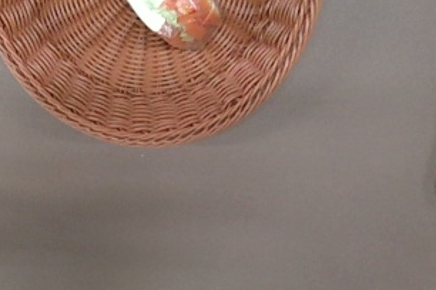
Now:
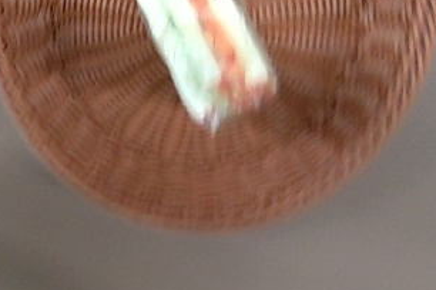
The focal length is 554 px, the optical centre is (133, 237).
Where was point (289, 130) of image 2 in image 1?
[238, 45]
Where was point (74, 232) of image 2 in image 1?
[87, 178]
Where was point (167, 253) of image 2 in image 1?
[167, 178]
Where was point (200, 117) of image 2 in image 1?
[158, 29]
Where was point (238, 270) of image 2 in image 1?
[229, 179]
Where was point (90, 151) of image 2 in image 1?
[85, 98]
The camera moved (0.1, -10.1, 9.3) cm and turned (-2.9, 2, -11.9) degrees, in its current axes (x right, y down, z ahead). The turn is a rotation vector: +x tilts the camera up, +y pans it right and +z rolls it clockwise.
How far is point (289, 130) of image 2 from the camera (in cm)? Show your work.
In image 1: (238, 45)
Lens distortion: small
Corrected for the turn = (238, 45) rotated by (2.9, -2, 11.9) degrees = (260, 39)
Disparity in y = 39 − 130 = -91 px
Pixels from centre = 39 − 237 = -198 px
Depth = (focal length × move down − pixels from centre × move ahead) / disparity = (554 × (-10.1) − (-198) × 9.3) / (-91) = (-5595.4 − (-1841.4)) / (-91) = -3754 / (-91) = 41.3 cm
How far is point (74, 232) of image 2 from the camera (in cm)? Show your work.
In image 1: (87, 178)
Lens distortion: small
Corrected for the turn = (87, 178) rotated by (2.9, -2, 11.9) degrees = (83, 139)
Disparity in y = 139 − 232 = -93 px
Pixels from centre = 139 − 237 = -98 px
Depth = (focal length × move down − pixels from centre × move ahead) / disparity = (554 × (-10.1) − (-98) × 9.3) / (-93) = (-5595.4 − (-911.4)) / (-93) = -4684 / (-93) = 50.4 cm
